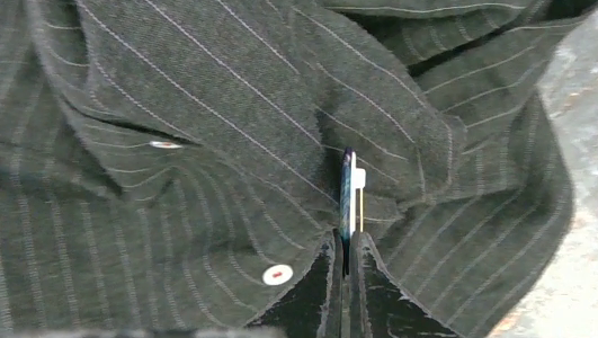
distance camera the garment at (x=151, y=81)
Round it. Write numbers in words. Thirteen centimetres.
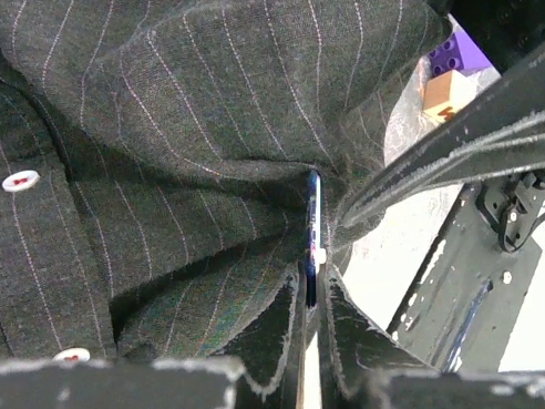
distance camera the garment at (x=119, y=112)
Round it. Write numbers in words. Fifteen centimetres.
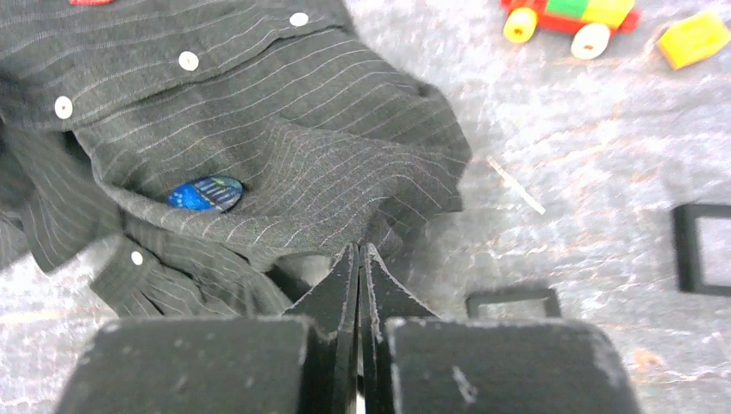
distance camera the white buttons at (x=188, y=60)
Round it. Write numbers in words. Twenty-four centimetres.
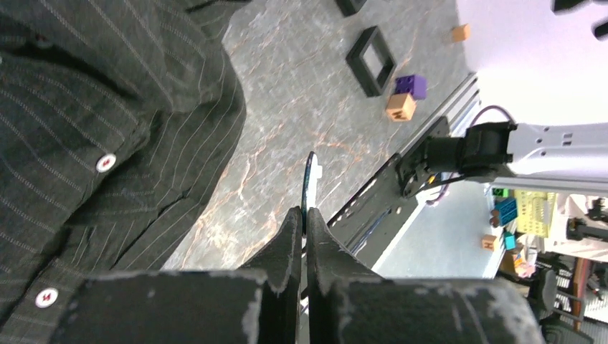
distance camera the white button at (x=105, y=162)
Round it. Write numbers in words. Seventeen centimetres.
